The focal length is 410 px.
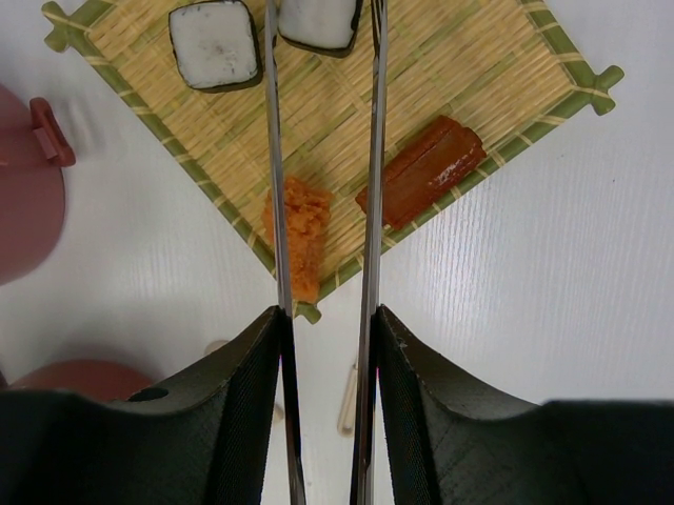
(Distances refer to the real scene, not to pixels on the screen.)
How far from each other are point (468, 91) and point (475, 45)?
0.078ft

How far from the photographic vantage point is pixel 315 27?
209mm

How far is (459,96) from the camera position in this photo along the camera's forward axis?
9.19 inches

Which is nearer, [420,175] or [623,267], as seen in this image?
[420,175]

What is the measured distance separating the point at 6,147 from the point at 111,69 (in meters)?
0.070

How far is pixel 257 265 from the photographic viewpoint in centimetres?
27.5

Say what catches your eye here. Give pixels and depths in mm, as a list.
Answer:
- orange slab [421, 174]: 232 mm
- yellow mat [453, 63]: 230 mm
- black-wrapped roll [316, 21]: 208 mm

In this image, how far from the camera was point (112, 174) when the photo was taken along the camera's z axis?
26.2cm

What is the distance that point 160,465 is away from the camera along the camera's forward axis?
0.164 ft

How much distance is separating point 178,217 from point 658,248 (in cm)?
30.8

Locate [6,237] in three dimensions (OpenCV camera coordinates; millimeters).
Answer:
(-184, -11, 227)

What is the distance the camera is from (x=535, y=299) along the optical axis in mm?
272

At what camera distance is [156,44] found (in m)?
0.231

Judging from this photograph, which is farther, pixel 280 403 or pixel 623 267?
pixel 280 403

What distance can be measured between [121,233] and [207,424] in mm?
252

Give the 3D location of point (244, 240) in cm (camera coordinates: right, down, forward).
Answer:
(-5.7, -1.0, 25.6)

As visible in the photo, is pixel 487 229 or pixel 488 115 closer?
pixel 488 115

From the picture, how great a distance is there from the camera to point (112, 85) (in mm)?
230
